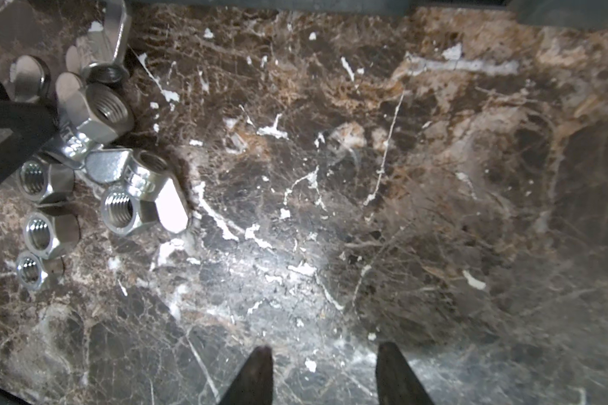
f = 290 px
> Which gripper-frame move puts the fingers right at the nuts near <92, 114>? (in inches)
4.1 inches to the left, 2.3 inches up, 2.8 inches forward
